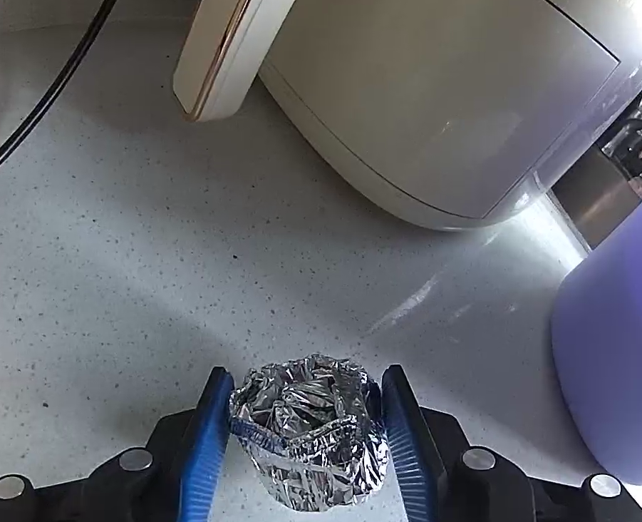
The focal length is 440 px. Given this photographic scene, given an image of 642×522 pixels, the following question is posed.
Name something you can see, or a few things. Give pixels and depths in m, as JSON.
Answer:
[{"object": "crumpled foil cup", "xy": [309, 432], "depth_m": 0.104}, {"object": "speckled countertop", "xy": [133, 267], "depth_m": 0.152}]

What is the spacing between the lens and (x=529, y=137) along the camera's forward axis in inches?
6.76

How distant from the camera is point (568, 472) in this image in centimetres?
18.3

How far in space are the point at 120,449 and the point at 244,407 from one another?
0.045 m

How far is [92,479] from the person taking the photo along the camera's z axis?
0.223 ft

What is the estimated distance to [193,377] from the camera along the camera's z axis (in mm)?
139

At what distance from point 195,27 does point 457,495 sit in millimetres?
184

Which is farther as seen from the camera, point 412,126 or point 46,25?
point 46,25

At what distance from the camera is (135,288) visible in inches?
5.82

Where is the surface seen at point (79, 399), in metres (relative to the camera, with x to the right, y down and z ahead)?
(-0.075, 0.043, 0.118)

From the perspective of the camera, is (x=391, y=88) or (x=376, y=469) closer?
(x=376, y=469)

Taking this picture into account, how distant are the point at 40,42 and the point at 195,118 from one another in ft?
0.432

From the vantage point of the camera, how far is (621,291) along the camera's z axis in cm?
17.8

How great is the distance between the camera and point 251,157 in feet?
0.693

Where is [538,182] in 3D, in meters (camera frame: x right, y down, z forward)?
(0.117, -0.043, 0.214)

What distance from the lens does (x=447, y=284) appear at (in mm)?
218

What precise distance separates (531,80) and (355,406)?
0.445 feet

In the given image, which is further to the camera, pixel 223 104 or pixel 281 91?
pixel 281 91
